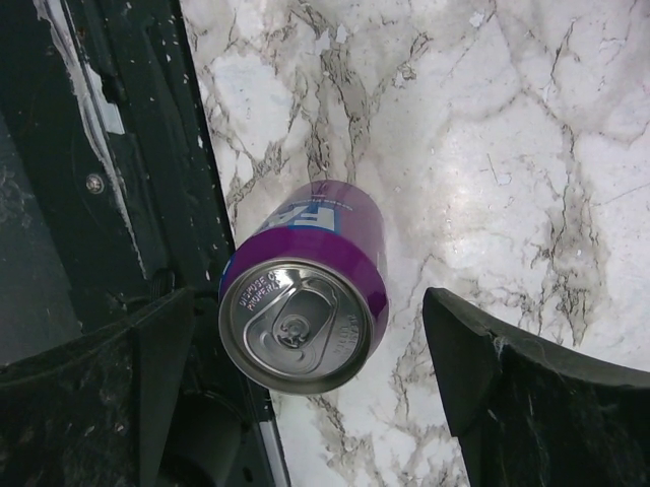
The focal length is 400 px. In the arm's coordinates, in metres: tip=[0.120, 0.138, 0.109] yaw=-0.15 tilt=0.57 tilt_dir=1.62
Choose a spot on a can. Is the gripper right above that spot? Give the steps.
Can: at (303, 314)
Going straight down, the gripper lands at: (308, 294)
Gap right in the image ~ 0.001 m
Gap up in the image ~ 0.000 m
Image right, in the arm's axes = (cos(yaw), sin(yaw)) = (cos(-0.15), sin(-0.15)) = (0.989, -0.149)
Image up, in the arm's axes = (-sin(yaw), cos(yaw)) = (0.149, 0.989)
Move = gap right * image right + gap up * image up = 0.001 * (0.989, -0.149) + 0.000 * (0.149, 0.989) = (0.001, 0.000) m
Target = tip + move = (0.120, 0.138) + (0.001, 0.000) = (0.121, 0.138) m
Length of the move = sqrt(0.001**2 + 0.000**2) = 0.001 m
Lined up (within 0.02 m)? 0.001 < 0.02, so yes
